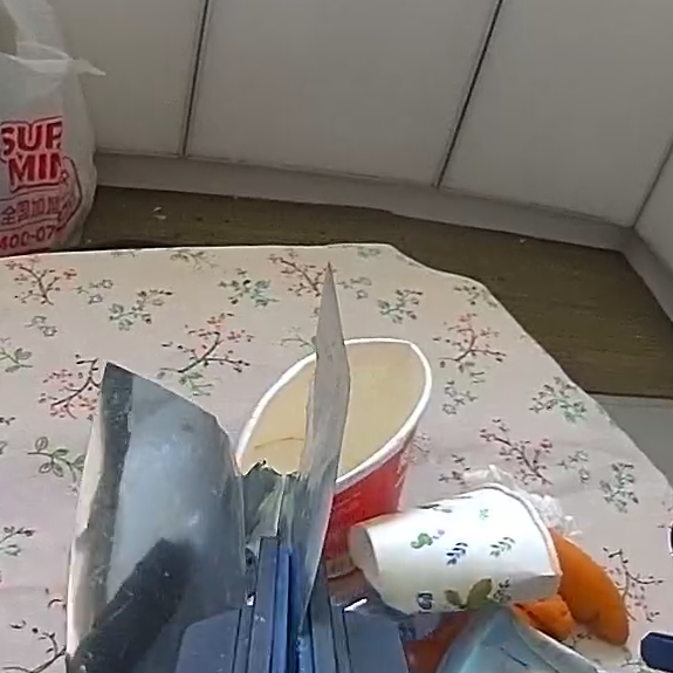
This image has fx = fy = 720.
distance camera to the paper cup located at (482, 548)	12.1 inches
the paper cup located at (482, 548) grip opening	1.9 inches
